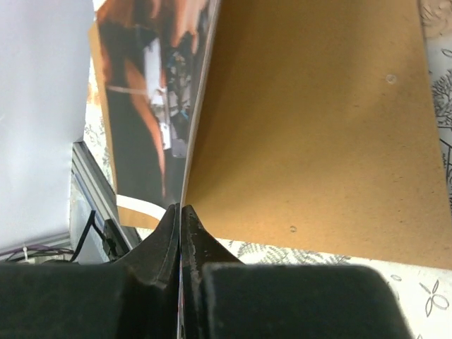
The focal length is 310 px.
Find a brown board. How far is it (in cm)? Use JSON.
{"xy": [316, 178], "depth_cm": 19.3}
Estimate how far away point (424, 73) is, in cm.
14.0
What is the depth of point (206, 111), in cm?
26.7
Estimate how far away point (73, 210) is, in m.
0.707
